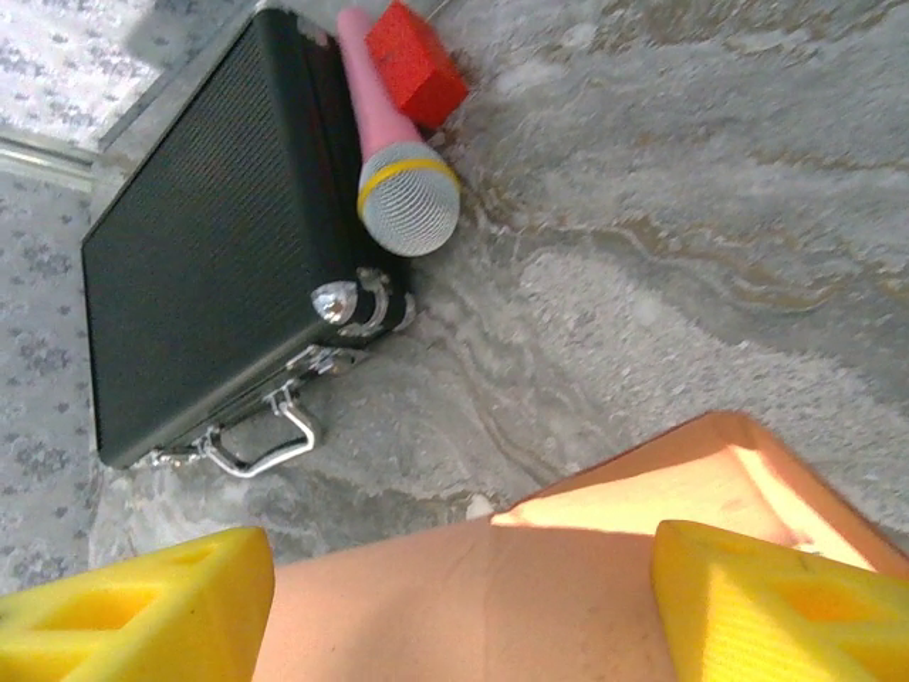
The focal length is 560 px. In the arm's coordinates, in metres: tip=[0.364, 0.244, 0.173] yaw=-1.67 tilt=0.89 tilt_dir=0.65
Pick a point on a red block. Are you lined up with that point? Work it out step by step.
Red block: pixel (415, 58)
Going straight down, the gripper lands at: (510, 538)
Offset right in the picture ≈ -0.117 m
Offset up in the picture ≈ 0.210 m
Picture right, in the arm's axes = (cos(yaw), sin(yaw)) = (cos(-1.67), sin(-1.67)) = (-0.099, -0.995)
Picture up, in the arm's axes = (-sin(yaw), cos(yaw)) = (0.995, -0.099)
Move = offset right × picture right + offset up × picture up = -0.117 × (-0.099, -0.995) + 0.210 × (0.995, -0.099) = (0.221, 0.096) m
Target = tip + move = (0.364, 0.244) + (0.221, 0.096) = (0.585, 0.340) m
Distance to move = √(0.221² + 0.096²) = 0.241 m
Lined up (within 0.02 m)? 0.241 ≥ 0.02, so no
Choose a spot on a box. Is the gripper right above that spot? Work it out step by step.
Box: pixel (625, 490)
Going straight down, the gripper lands at: (510, 538)
Offset right in the picture ≈ 0.018 m
Offset up in the picture ≈ 0.008 m
Picture right, in the arm's axes = (cos(yaw), sin(yaw)) = (cos(-1.67), sin(-1.67)) = (-0.099, -0.995)
Picture up, in the arm's axes = (-sin(yaw), cos(yaw)) = (0.995, -0.099)
Move = offset right × picture right + offset up × picture up = 0.018 × (-0.099, -0.995) + 0.008 × (0.995, -0.099) = (0.006, -0.019) m
Target = tip + move = (0.364, 0.244) + (0.006, -0.019) = (0.370, 0.225) m
Distance to move = √(0.006² + (-0.019)²) = 0.01992 m
Lined up (within 0.02 m)? 0.01992 < 0.02, so yes
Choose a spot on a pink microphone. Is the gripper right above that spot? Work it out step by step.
Pink microphone: pixel (398, 185)
Going straight down, the gripper lands at: (510, 538)
Offset right in the picture ≈ -0.115 m
Offset up in the picture ≈ 0.134 m
Picture right, in the arm's axes = (cos(yaw), sin(yaw)) = (cos(-1.67), sin(-1.67)) = (-0.099, -0.995)
Picture up, in the arm's axes = (-sin(yaw), cos(yaw)) = (0.995, -0.099)
Move = offset right × picture right + offset up × picture up = -0.115 × (-0.099, -0.995) + 0.134 × (0.995, -0.099) = (0.145, 0.101) m
Target = tip + move = (0.364, 0.244) + (0.145, 0.101) = (0.509, 0.345) m
Distance to move = √(0.145² + 0.101²) = 0.177 m
Lined up (within 0.02 m)? 0.177 ≥ 0.02, so no
